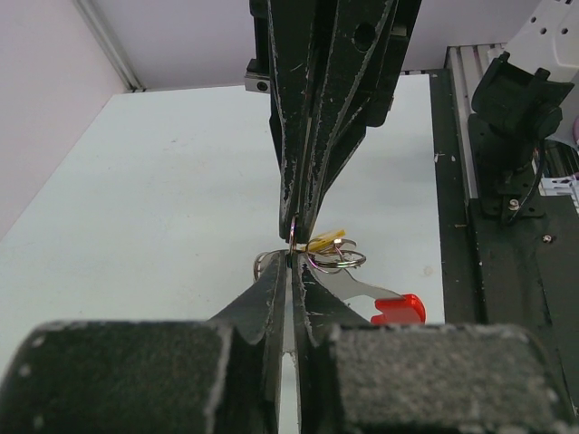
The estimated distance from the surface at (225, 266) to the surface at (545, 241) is 15.6 inches.
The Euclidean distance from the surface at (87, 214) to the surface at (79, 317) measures 7.6 inches.
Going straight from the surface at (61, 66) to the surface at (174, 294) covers 21.3 inches.
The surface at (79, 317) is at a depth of 18.7 inches.
